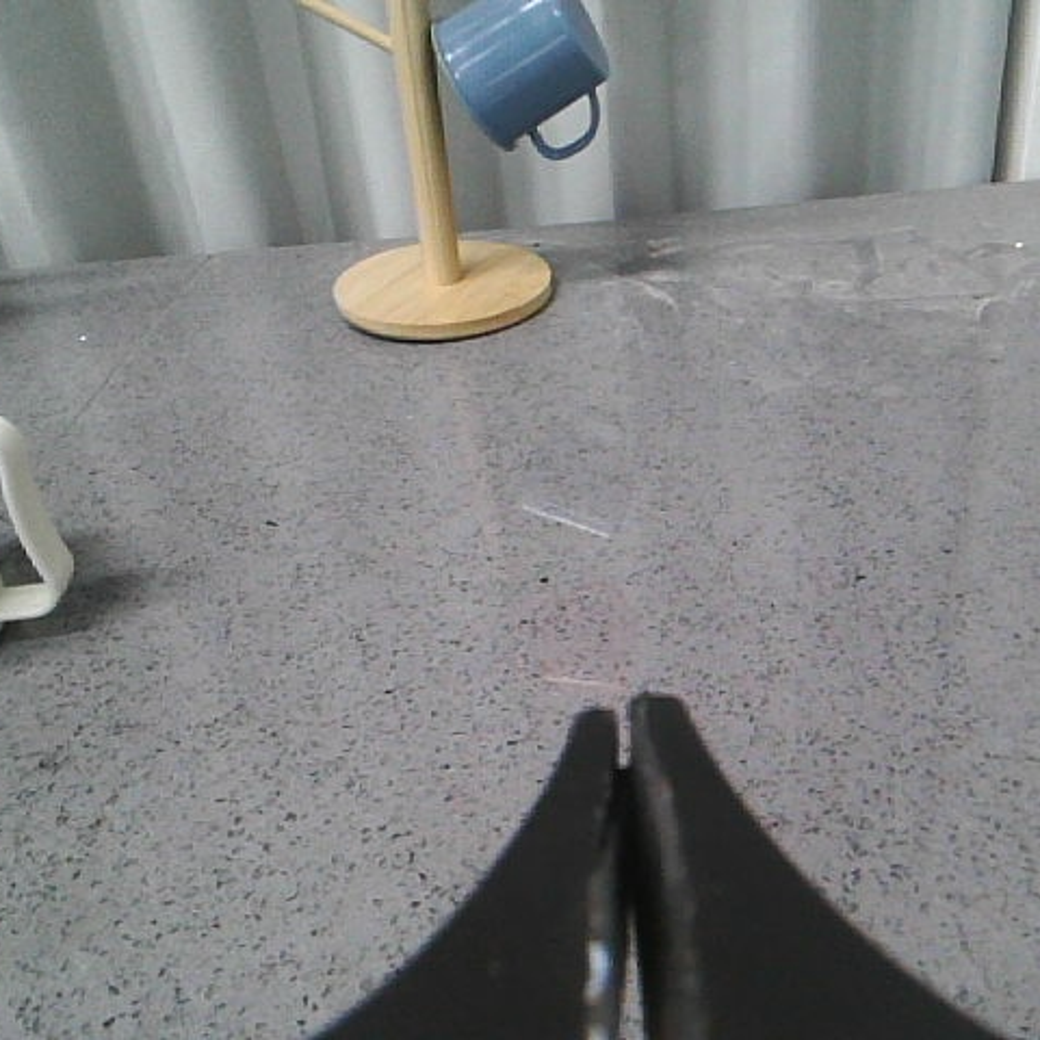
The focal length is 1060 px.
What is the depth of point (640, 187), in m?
0.755
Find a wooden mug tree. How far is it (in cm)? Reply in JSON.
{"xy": [449, 287], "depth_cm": 61.6}
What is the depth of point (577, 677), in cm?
34.4
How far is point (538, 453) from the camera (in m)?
0.469
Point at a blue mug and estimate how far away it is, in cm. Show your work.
Pixel: (523, 59)
Edge pixels: (449, 80), (605, 80)
Apparent size = 605 - 449 = 156 px
True size: about 8.0 cm
Depth = focal length * true size / apparent size = 1060 * 8.0 / 156 = 54.4 cm
